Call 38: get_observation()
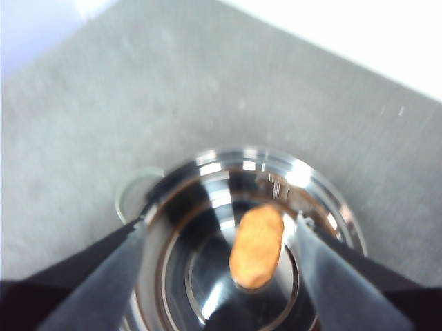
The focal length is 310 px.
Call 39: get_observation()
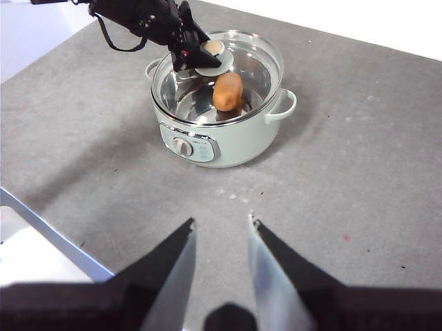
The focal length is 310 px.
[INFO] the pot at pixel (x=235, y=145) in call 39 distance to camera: 54cm.
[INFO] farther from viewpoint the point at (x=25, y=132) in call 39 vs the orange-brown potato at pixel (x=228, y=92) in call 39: The point at (x=25, y=132) in call 39.
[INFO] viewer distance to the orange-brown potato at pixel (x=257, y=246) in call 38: 32cm.
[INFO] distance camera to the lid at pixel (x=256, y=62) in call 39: 59cm.
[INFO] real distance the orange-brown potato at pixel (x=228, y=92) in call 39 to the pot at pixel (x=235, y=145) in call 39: 12cm.
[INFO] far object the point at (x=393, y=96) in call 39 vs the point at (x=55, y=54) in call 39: The point at (x=55, y=54) in call 39.
